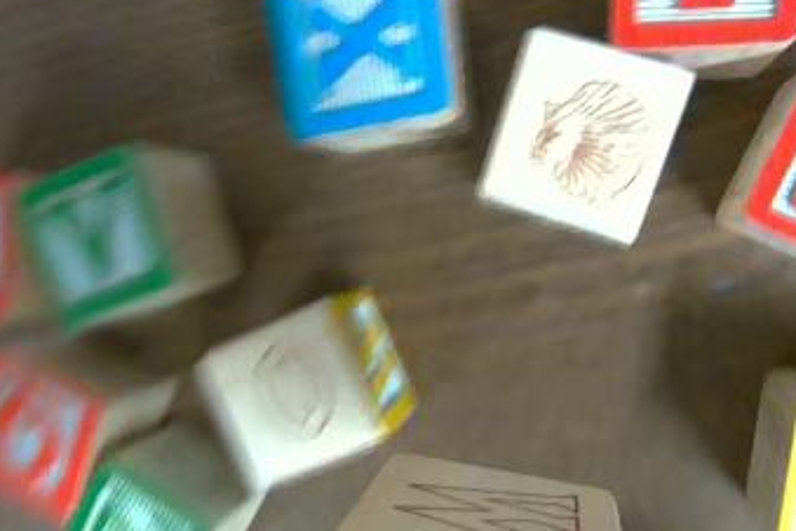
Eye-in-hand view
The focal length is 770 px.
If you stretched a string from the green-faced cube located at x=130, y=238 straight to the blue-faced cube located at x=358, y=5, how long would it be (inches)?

about 2.5 in

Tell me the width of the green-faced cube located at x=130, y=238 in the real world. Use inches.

about 1.6 in

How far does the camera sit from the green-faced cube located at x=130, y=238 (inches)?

about 6.1 in

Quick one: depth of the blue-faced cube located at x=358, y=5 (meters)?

about 0.138 m

